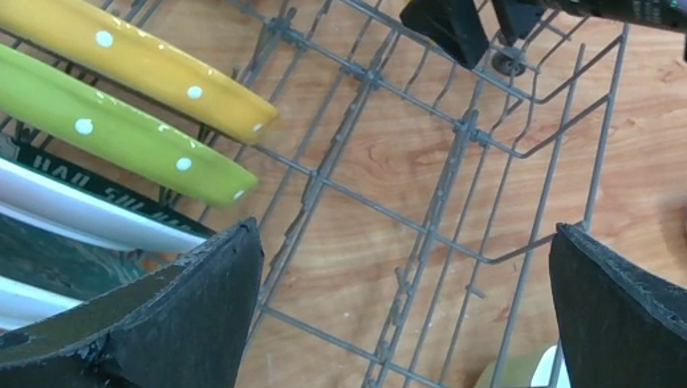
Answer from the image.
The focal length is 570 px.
Euclidean distance the green dotted plate at 77,109 to the yellow dotted plate at 104,43 (centimetres) ... 3.3
distance camera to the yellow dotted plate at 104,43 (centimetres) ... 26.4
nearer to lens (the surface at 608,330 / the green dotted plate at 77,109) ... surface at 608,330
range the surface at 215,264 to the surface at 476,338 (centimetres) ... 41.0
the surface at 372,13 depth from viewpoint (centimetres) ... 47.2
the surface at 215,264 z-depth (centimetres) ... 11.8
the surface at 314,168 farther than the surface at 620,342 by (centimetres) ... 40.3
distance from the surface at 608,330 to the surface at 372,13 (centimetres) ... 41.0
